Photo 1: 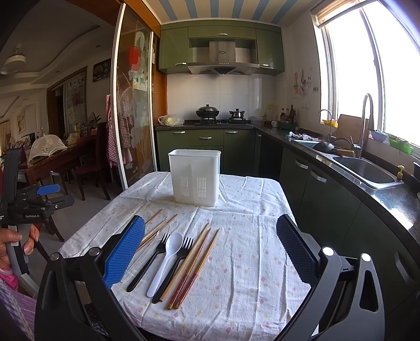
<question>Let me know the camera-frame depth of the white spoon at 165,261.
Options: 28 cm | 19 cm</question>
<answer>28 cm</answer>
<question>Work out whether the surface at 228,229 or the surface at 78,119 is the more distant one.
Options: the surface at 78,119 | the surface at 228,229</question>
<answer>the surface at 78,119</answer>
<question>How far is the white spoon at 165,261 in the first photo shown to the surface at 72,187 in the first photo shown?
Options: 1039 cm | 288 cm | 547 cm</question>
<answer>288 cm</answer>
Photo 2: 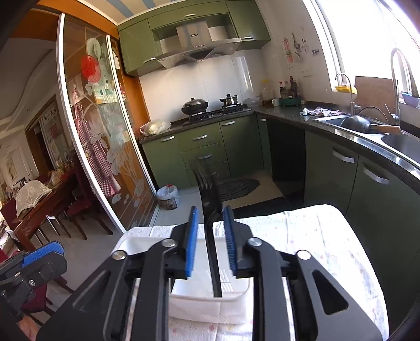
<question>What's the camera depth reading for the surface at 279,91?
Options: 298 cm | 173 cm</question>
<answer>173 cm</answer>
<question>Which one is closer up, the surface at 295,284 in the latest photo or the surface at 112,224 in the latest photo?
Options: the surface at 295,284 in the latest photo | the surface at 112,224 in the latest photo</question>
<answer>the surface at 295,284 in the latest photo</answer>
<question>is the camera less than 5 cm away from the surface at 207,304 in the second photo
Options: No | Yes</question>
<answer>No</answer>
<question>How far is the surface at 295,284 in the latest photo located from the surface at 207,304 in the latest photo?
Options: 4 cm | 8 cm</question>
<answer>8 cm</answer>
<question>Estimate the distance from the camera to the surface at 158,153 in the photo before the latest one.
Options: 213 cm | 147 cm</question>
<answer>213 cm</answer>
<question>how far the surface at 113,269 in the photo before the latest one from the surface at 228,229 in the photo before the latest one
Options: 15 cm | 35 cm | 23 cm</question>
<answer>35 cm</answer>
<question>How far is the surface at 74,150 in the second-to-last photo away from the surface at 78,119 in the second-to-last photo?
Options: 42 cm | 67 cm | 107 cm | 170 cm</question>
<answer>170 cm</answer>
